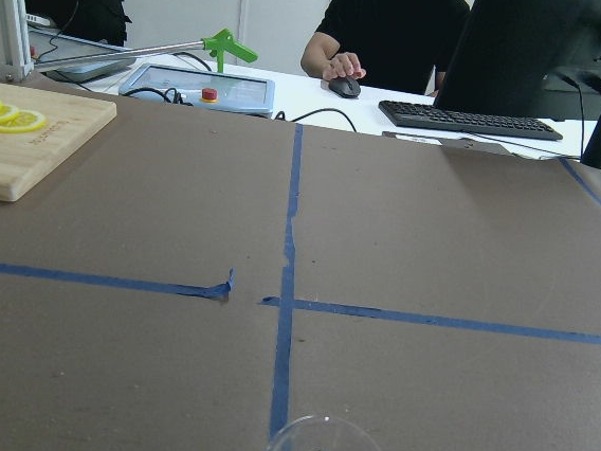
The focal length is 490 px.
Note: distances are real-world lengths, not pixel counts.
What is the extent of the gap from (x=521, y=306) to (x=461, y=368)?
4.30 inches

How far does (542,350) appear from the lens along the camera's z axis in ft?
1.189

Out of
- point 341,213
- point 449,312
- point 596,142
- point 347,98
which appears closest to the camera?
point 449,312

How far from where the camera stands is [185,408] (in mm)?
276

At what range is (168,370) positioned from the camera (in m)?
0.297

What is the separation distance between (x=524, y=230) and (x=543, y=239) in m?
0.022

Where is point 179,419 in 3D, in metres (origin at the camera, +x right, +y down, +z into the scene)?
(-0.066, 0.106, 0.269)

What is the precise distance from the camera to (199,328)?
1.082ft

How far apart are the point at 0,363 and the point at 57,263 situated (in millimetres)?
97

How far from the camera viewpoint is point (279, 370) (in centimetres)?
30.9

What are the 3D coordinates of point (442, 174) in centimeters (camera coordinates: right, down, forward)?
(18.4, -6.6, 62.8)

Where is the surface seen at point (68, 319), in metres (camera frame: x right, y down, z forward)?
(-0.150, 0.060, 0.320)

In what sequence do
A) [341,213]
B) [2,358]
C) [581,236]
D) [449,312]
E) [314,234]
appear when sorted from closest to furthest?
[2,358] < [449,312] < [314,234] < [341,213] < [581,236]

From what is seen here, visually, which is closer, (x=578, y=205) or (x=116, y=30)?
(x=578, y=205)

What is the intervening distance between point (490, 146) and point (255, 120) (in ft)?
1.432

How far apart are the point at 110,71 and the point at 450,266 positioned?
0.946m

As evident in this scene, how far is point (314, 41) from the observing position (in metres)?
1.622

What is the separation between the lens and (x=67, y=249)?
0.382 m

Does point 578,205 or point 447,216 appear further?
point 578,205

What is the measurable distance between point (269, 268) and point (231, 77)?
0.817 meters

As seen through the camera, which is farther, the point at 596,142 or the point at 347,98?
the point at 347,98

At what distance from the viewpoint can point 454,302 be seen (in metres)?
0.398

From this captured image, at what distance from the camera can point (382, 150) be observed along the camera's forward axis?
26.32 inches
